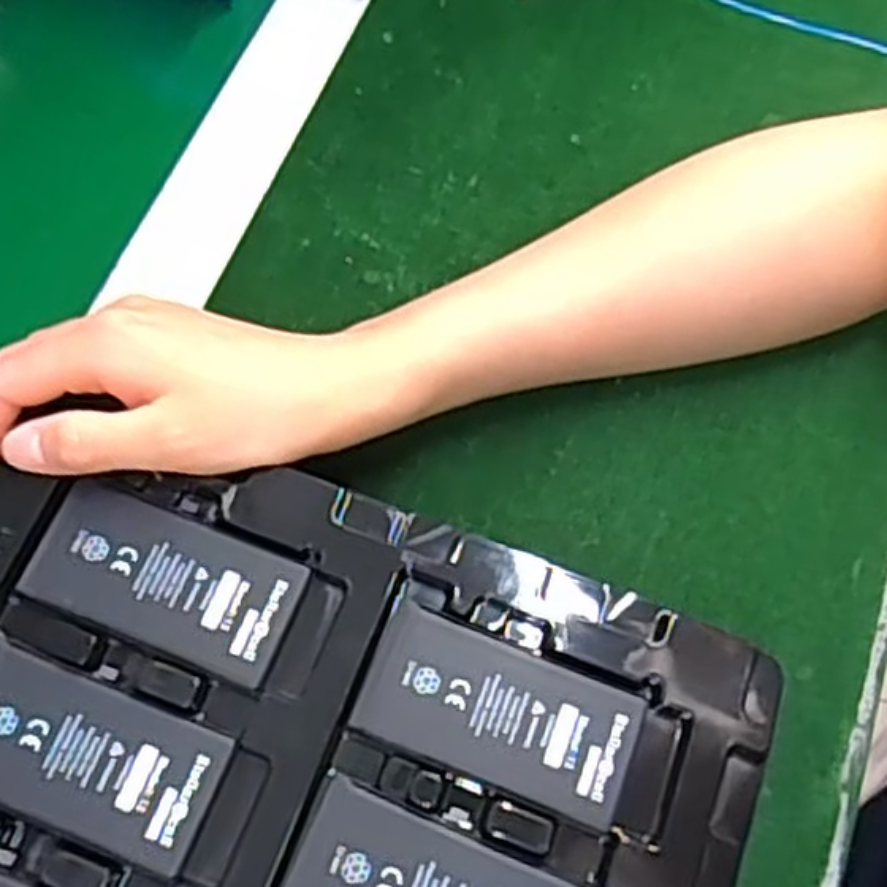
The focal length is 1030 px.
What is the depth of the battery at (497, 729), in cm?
33.3
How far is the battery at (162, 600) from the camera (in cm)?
34.6
